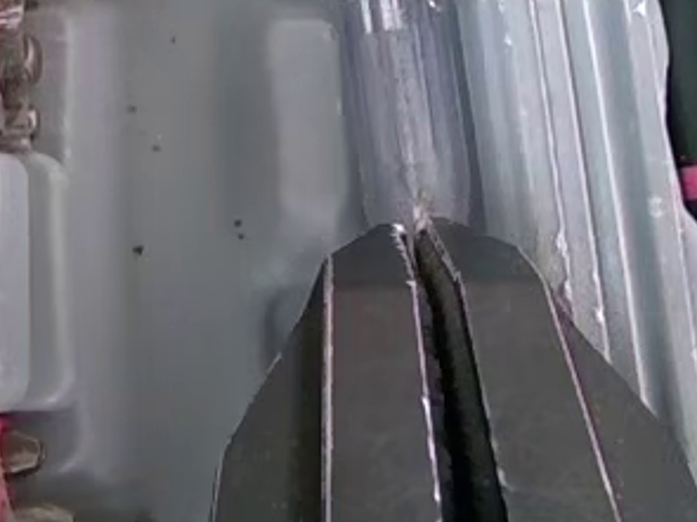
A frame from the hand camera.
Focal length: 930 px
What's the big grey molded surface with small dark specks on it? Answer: A plastic tray or case.
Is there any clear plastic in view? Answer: Yes, there is.
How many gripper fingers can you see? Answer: Two.
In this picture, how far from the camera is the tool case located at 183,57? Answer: It's roughly 115 millimeters from the lens.
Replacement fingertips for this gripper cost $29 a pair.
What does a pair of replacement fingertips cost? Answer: A pair costs $29.
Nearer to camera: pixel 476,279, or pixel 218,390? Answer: Pixel 476,279 is closer.
